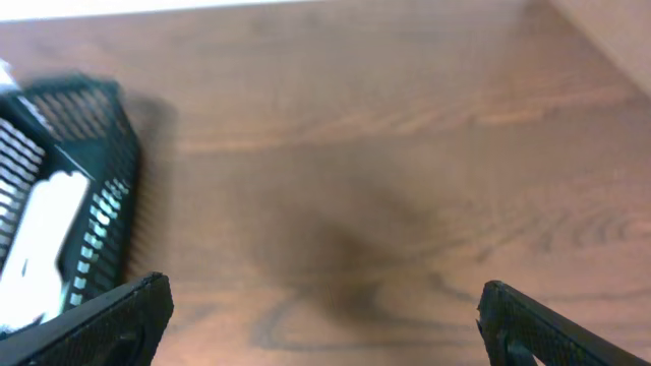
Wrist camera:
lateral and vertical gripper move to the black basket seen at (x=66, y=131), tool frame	Left by 11.7in, down by 1.3in
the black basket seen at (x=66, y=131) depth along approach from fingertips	11.5in
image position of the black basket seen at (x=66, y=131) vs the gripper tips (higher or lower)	Higher
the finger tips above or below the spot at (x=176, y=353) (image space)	Above
